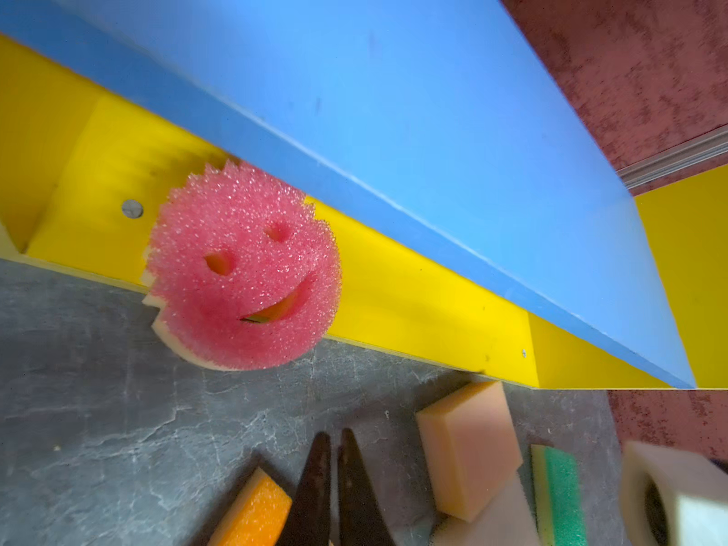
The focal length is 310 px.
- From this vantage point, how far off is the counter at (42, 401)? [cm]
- 12.0cm
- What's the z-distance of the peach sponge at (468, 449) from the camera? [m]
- 0.256m
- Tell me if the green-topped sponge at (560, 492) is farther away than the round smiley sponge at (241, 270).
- Yes
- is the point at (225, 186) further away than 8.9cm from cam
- Yes
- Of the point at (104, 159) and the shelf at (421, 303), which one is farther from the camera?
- The shelf at (421, 303)
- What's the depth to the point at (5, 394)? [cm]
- 11.3cm
